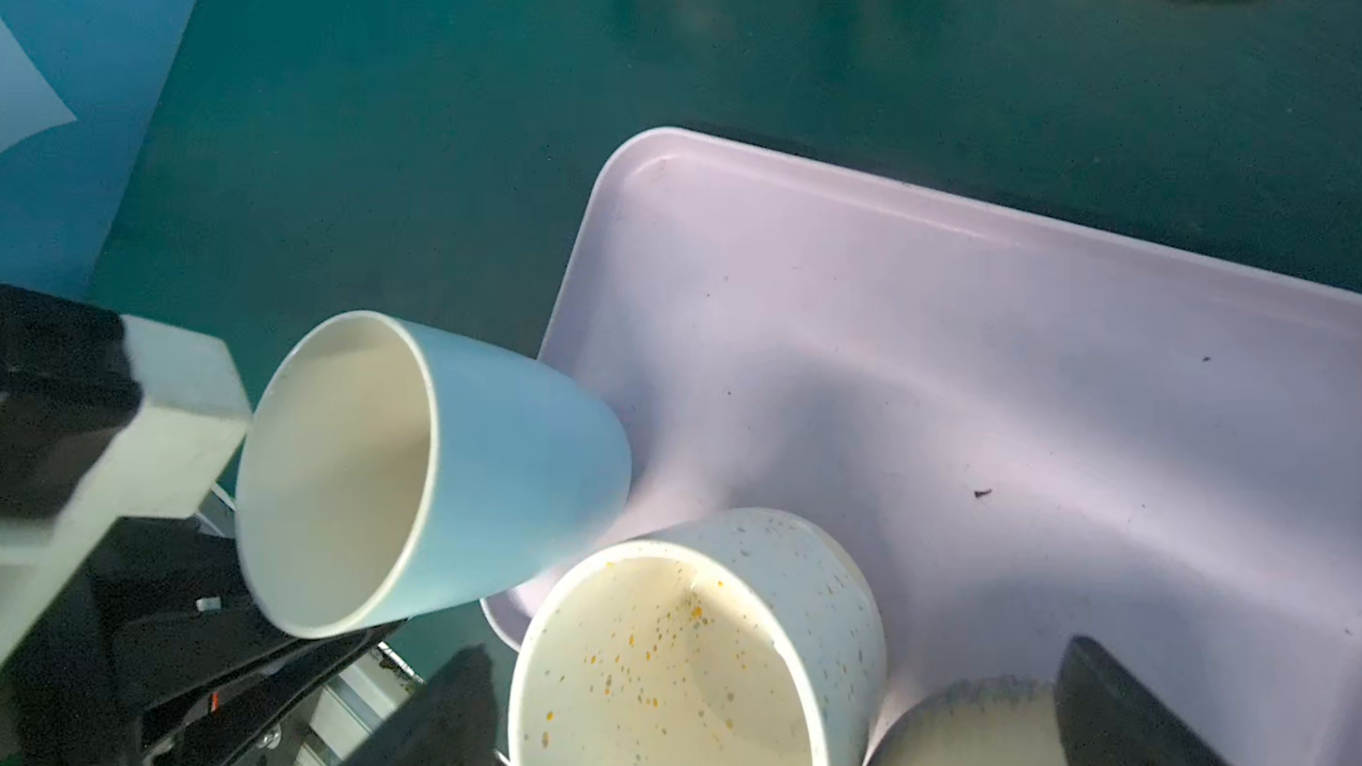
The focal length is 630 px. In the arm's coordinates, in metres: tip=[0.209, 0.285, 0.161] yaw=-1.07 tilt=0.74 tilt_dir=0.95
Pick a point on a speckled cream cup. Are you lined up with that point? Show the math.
Speckled cream cup: at (685, 723)
Spot straight below the gripper: (903, 542)
Gap right in the image ~ -0.073 m
Gap up in the image ~ -0.057 m
Image right, in the arm's axes = (cos(yaw), sin(yaw)) = (cos(-1.07), sin(-1.07)) = (0.480, -0.877)
Image up, in the arm's axes = (-sin(yaw), cos(yaw)) = (0.877, 0.480)
Move = gap right * image right + gap up * image up = -0.073 * (0.480, -0.877) + (-0.057) * (0.877, 0.480) = (-0.085, 0.037) m
Target = tip + move = (0.209, 0.285) + (-0.085, 0.037) = (0.124, 0.322) m
Length of the move = sqrt((-0.085)**2 + 0.037**2) = 0.093 m
Lined up (within 0.02 m)? 0.093 >= 0.02, so no
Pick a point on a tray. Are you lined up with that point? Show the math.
Tray: at (1027, 268)
Spot straight below the gripper: (903, 542)
Gap right in the image ~ 0.049 m
Gap up in the image ~ 0.091 m
Image right, in the arm's axes = (cos(yaw), sin(yaw)) = (cos(-1.07), sin(-1.07)) = (0.480, -0.877)
Image up, in the arm's axes = (-sin(yaw), cos(yaw)) = (0.877, 0.480)
Move = gap right * image right + gap up * image up = 0.049 * (0.480, -0.877) + 0.091 * (0.877, 0.480) = (0.103, 0.001) m
Target = tip + move = (0.209, 0.285) + (0.103, 0.001) = (0.312, 0.286) m
Length of the move = sqrt(0.103**2 + 0.001**2) = 0.103 m
Lined up (within 0.02 m)? 0.103 >= 0.02, so no
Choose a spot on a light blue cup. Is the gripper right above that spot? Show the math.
Light blue cup: at (479, 473)
Spot straight below the gripper: (903, 542)
Gap right in the image ~ -0.104 m
Gap up in the image ~ 0.025 m
Image right, in the arm's axes = (cos(yaw), sin(yaw)) = (cos(-1.07), sin(-1.07)) = (0.480, -0.877)
Image up, in the arm's axes = (-sin(yaw), cos(yaw)) = (0.877, 0.480)
Move = gap right * image right + gap up * image up = -0.104 * (0.480, -0.877) + 0.025 * (0.877, 0.480) = (-0.028, 0.103) m
Target = tip + move = (0.209, 0.285) + (-0.028, 0.103) = (0.181, 0.388) m
Length of the move = sqrt((-0.028)**2 + 0.103**2) = 0.107 m
Lined up (within 0.02 m)? 0.107 >= 0.02, so no
